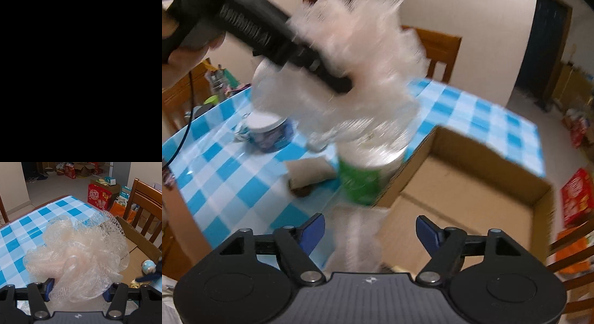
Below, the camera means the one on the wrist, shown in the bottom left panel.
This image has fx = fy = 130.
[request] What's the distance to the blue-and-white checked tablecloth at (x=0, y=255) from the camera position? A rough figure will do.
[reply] Around 0.44 m
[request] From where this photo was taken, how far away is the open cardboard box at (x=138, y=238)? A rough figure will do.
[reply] Around 0.43 m
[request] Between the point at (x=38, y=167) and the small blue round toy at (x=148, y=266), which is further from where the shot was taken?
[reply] The point at (x=38, y=167)
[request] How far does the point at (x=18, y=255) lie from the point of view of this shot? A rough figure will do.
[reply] Around 0.44 m
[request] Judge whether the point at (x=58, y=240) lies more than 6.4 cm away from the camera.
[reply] Yes
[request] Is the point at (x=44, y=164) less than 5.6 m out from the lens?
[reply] Yes
